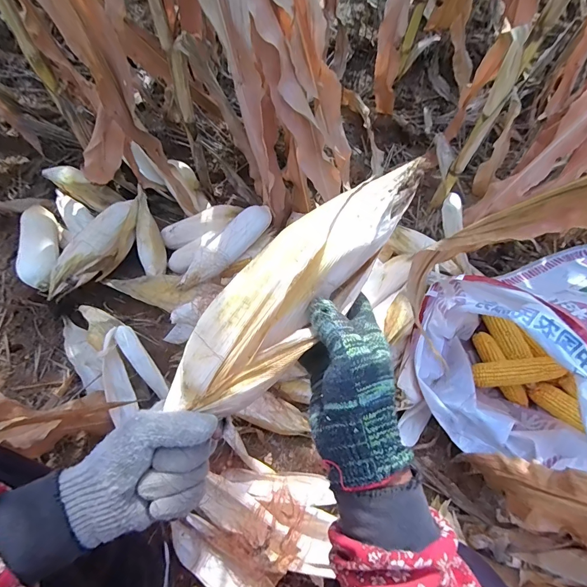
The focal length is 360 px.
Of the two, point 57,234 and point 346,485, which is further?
point 57,234

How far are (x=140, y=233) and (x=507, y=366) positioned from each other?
89.0 cm

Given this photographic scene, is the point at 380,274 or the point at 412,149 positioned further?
the point at 412,149

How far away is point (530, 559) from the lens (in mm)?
471

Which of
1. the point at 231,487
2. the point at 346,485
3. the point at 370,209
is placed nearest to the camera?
the point at 346,485

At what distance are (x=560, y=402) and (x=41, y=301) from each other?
114.2 cm

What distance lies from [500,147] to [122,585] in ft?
3.22

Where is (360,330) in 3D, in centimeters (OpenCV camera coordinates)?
(5.4, 3.0, 29.2)

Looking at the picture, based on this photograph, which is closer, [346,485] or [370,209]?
[346,485]

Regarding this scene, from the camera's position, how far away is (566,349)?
55.9 centimetres

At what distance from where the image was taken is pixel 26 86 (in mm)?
1126

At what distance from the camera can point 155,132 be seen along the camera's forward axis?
1.07 meters

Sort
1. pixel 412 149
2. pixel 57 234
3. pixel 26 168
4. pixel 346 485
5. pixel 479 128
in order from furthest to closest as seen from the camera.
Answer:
pixel 412 149, pixel 26 168, pixel 57 234, pixel 479 128, pixel 346 485

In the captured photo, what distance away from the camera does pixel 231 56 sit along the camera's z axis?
45.4 centimetres

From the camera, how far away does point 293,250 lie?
0.28m

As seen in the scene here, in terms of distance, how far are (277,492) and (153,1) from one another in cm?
84.3

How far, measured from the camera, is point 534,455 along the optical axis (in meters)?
0.61

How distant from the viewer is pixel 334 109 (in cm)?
67.7

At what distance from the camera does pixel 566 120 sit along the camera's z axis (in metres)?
0.67

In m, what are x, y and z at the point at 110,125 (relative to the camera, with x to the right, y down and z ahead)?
(-0.380, -0.349, 0.751)

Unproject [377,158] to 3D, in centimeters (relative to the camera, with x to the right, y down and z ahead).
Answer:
(26.2, -42.1, 112.5)

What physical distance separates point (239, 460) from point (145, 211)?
2.065 ft

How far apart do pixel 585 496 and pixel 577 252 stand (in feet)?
2.60
